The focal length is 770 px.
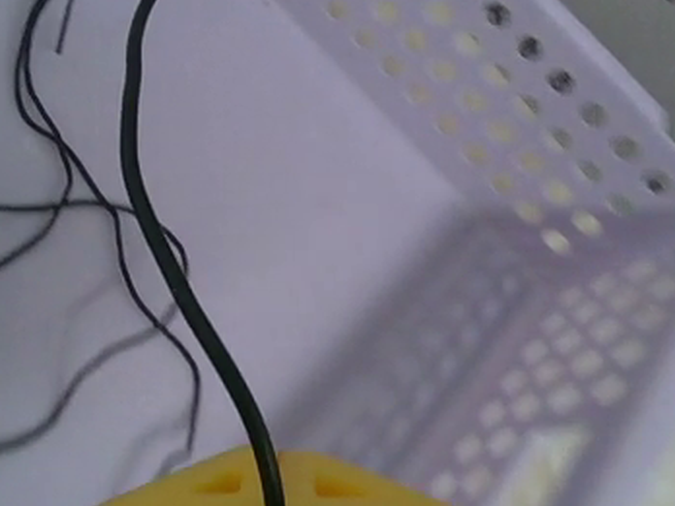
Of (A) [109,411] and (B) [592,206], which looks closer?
(A) [109,411]

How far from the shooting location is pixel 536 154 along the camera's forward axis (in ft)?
0.86

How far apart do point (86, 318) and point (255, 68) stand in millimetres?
115

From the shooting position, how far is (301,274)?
0.26m

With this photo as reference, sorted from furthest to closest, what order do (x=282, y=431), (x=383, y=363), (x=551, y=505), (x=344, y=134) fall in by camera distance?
(x=344, y=134) > (x=383, y=363) > (x=282, y=431) > (x=551, y=505)

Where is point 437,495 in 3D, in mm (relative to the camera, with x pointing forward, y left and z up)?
(248, -31, -76)

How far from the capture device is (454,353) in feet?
0.89

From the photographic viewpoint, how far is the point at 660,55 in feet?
1.23

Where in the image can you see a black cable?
(136, 68)

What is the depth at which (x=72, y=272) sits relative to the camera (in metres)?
0.22

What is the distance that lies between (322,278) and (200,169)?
0.180ft

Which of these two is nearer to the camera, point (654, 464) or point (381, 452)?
point (654, 464)

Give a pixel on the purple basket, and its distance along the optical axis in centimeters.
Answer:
[499,28], 24.5 centimeters

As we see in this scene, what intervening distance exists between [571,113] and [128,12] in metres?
0.15

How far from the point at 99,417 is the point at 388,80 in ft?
0.52

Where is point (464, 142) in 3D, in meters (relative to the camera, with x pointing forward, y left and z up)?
(0.278, -0.045, 0.040)

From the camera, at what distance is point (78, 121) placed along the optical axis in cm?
23.7

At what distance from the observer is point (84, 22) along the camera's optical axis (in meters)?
0.25

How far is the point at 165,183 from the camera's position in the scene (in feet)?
0.80
